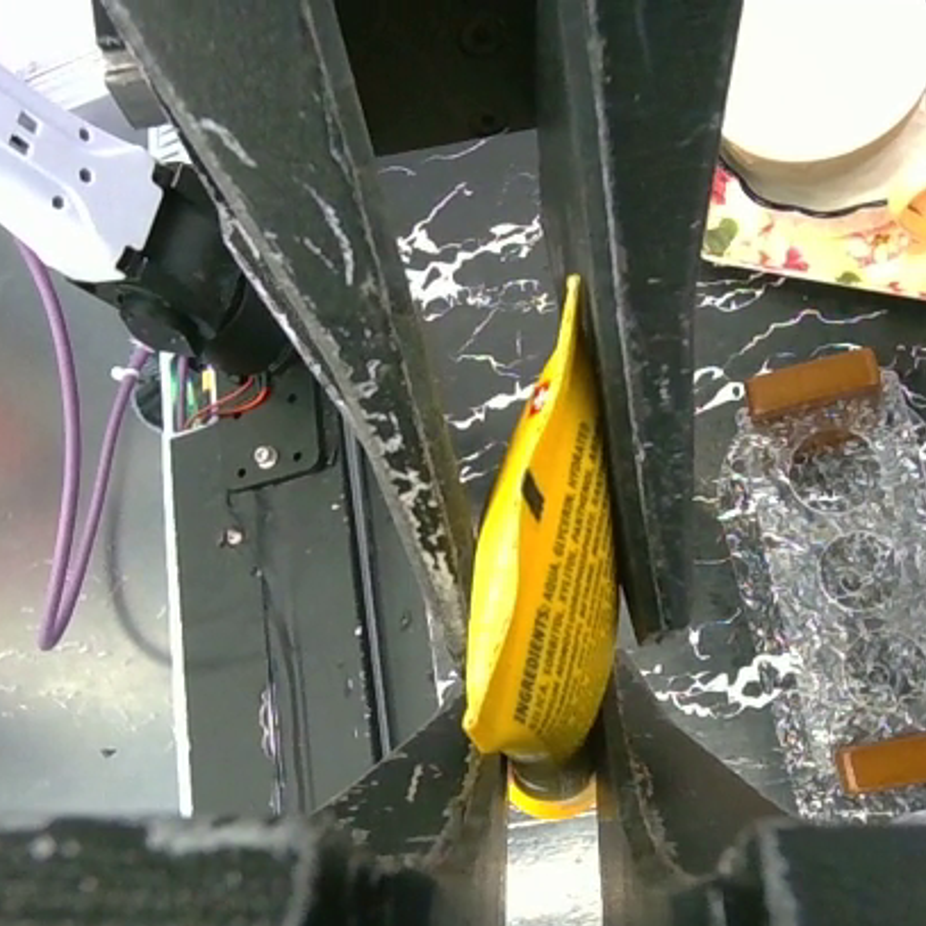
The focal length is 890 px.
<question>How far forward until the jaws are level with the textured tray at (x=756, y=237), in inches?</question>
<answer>15.2 inches in the pointing direction.</answer>
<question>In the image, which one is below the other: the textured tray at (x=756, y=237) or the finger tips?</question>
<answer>In the image, the finger tips are below the textured tray at (x=756, y=237).</answer>
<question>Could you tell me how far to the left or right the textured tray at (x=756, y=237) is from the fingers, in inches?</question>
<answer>Looks like 4.3 inches to the right.</answer>
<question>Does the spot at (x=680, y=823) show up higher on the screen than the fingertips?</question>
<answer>No.</answer>
